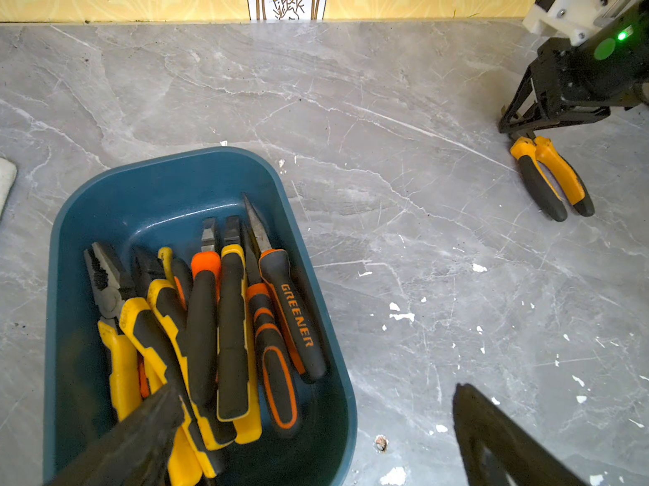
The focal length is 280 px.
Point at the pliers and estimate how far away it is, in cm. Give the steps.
Location: (531, 149)
Opposite edges: (527, 190), (568, 162)
Apparent size = √((568 - 527)² + (190 - 162)²) = 50 px
Real size ≈ 6.0 cm
Depth = focal length × real size / apparent size = 280 × 6.0 / 50 = 33.6 cm
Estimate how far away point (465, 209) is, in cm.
31.0
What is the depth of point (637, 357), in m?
0.260
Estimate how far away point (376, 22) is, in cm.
44.7
